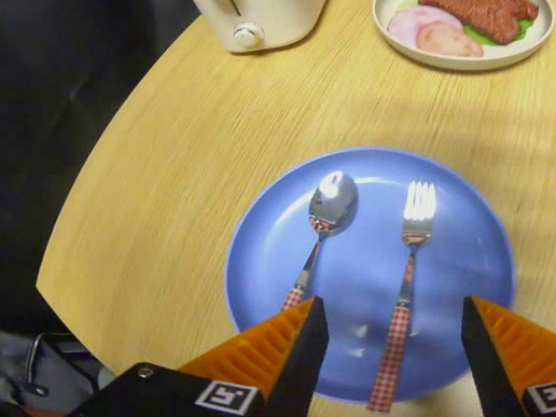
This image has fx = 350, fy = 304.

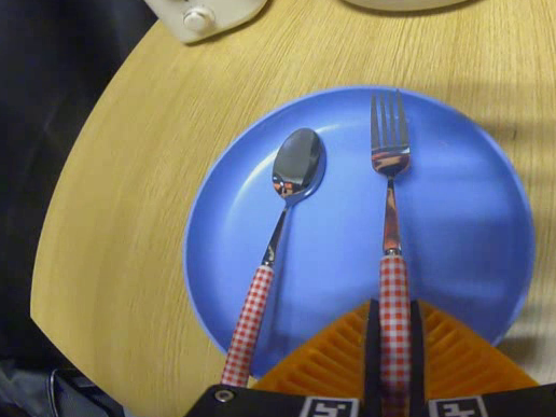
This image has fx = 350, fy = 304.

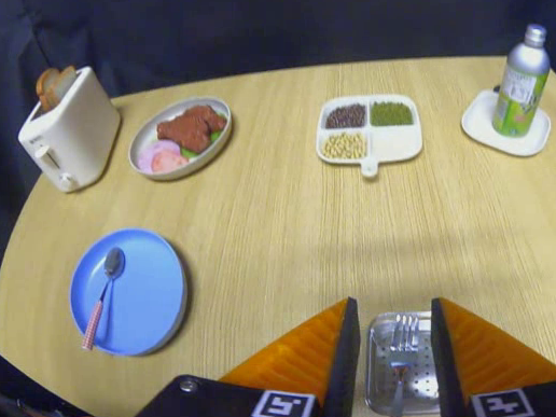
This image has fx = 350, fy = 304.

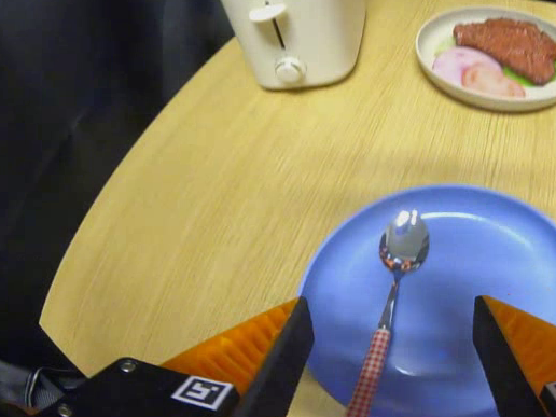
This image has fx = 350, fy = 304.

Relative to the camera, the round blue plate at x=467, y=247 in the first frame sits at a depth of 8.6 in.
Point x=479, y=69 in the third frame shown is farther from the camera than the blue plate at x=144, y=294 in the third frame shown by 4.8 in.
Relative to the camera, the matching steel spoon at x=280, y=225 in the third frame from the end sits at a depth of 8.5 in.
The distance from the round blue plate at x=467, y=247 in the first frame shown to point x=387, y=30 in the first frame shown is 10.8 in.
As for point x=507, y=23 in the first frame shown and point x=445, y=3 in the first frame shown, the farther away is point x=445, y=3 in the first frame shown.
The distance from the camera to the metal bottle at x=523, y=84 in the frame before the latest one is 13.9 in.
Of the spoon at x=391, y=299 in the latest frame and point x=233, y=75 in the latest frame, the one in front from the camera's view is the spoon at x=391, y=299 in the latest frame.
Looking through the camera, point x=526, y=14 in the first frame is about 10.0 in away.
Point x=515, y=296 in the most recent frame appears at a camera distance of 7.9 in.
